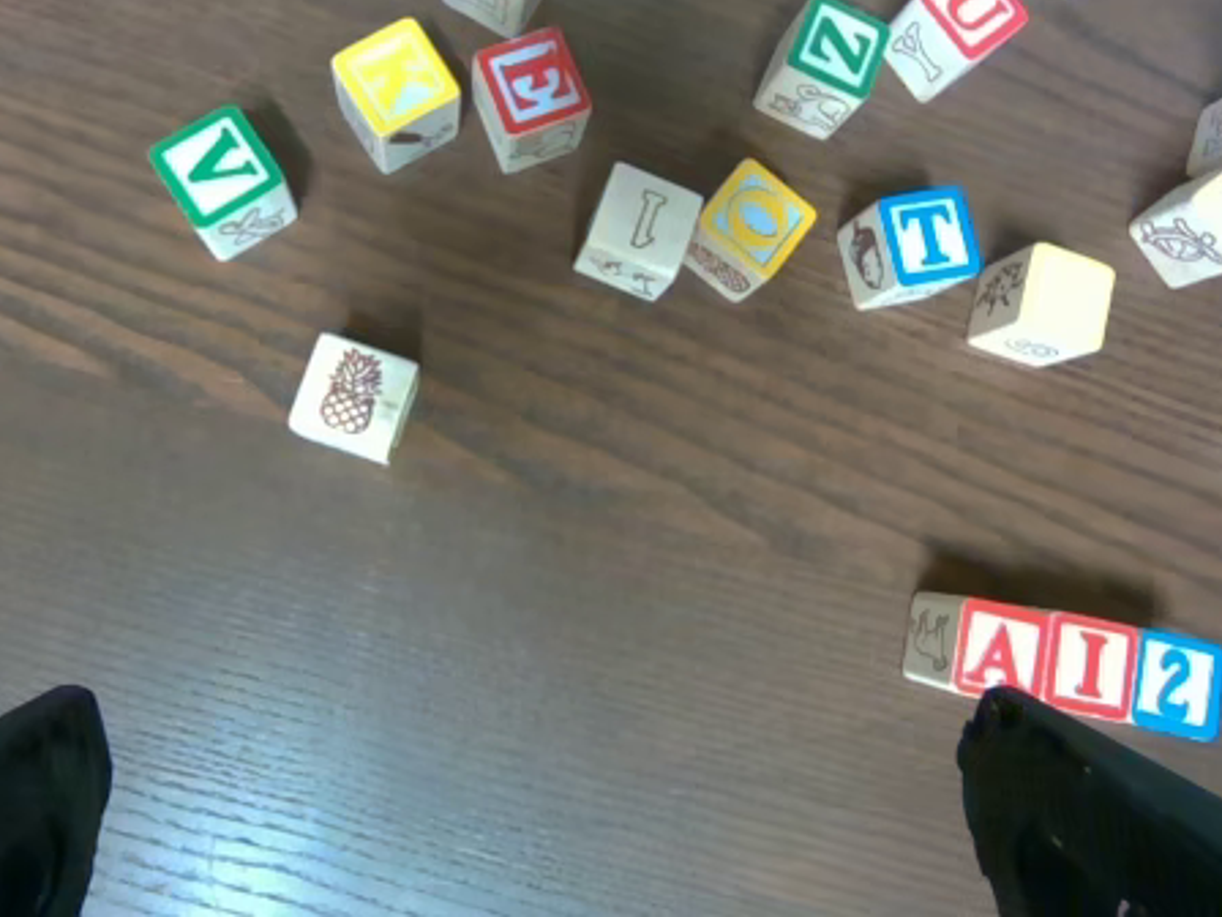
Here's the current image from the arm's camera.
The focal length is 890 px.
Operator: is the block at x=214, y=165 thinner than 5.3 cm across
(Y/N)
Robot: Y
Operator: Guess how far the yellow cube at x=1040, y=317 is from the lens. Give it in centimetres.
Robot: 28.5 cm
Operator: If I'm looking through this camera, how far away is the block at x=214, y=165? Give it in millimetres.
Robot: 261 mm
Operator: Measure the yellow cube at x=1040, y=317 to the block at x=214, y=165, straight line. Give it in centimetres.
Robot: 26.3 cm
